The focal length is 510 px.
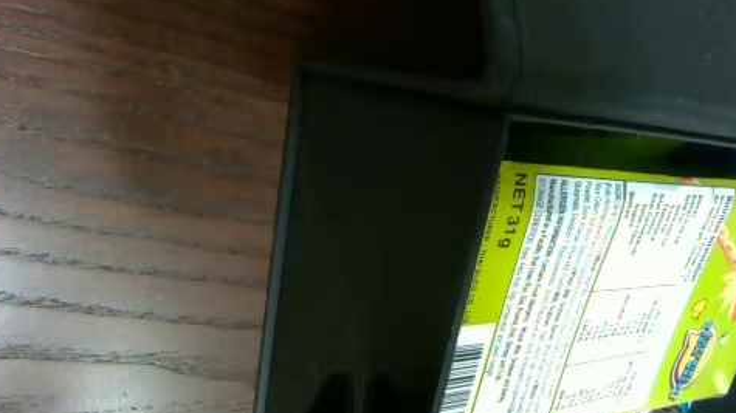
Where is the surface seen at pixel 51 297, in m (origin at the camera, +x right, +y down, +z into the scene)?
(-0.083, 0.024, 0.128)

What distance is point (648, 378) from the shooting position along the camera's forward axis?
150 millimetres

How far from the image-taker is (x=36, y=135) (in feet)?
0.379

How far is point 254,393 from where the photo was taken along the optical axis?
0.543 feet

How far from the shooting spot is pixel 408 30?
0.489 feet

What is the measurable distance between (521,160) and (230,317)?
3.90 inches

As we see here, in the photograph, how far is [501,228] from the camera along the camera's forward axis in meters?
0.104

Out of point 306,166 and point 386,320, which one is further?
point 306,166

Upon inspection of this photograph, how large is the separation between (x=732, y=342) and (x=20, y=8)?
0.220 m

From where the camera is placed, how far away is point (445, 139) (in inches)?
3.33

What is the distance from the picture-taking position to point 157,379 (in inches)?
5.83

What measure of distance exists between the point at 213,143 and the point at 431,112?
70mm

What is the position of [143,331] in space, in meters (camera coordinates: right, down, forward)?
(-0.065, 0.036, 0.142)

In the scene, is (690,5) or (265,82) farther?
(265,82)

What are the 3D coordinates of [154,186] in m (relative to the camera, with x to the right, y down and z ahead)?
(-0.056, -0.005, 0.131)

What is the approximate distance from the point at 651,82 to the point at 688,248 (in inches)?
2.73

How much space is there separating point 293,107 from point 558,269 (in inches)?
3.16

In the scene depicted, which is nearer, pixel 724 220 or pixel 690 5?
pixel 690 5

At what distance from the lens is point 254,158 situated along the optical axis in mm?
141

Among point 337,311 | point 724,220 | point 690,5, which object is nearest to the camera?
point 690,5

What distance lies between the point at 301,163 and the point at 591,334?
8.9cm

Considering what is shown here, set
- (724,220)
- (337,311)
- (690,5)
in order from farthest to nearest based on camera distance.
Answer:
(724,220) → (337,311) → (690,5)

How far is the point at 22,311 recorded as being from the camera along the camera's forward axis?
126 mm
